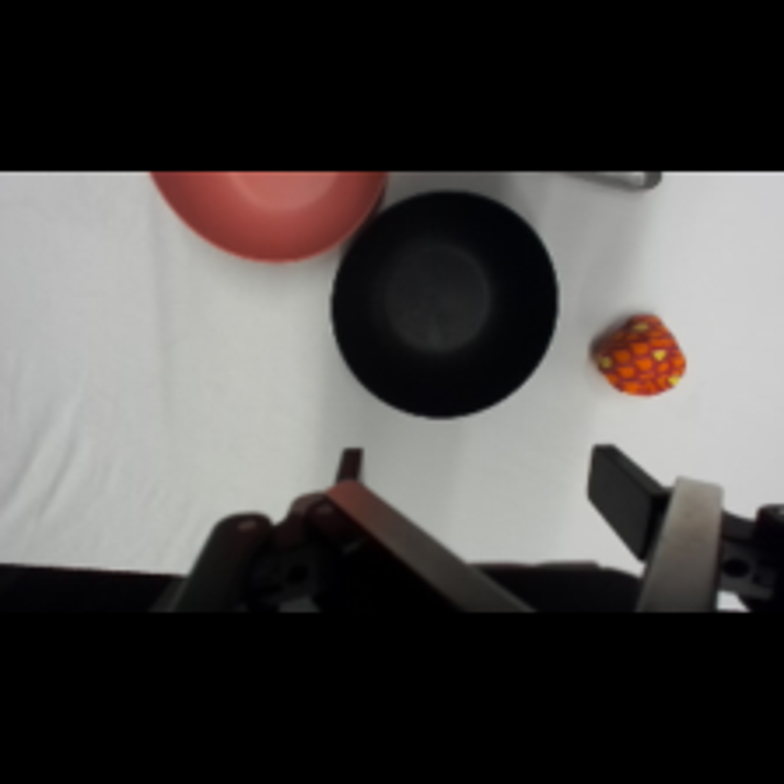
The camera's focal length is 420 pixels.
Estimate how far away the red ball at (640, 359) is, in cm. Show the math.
Real size ≈ 6.7 cm
Endpoints: (616, 327), (664, 391)
Size in pixels = √((664 - 616)² + (391 - 327)²) = 80 px
Distance = focal length × real size / size in pixels = 420 × 6.7 / 80 = 35.2 cm
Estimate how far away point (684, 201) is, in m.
0.355
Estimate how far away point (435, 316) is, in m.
0.385
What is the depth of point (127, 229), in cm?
36.3
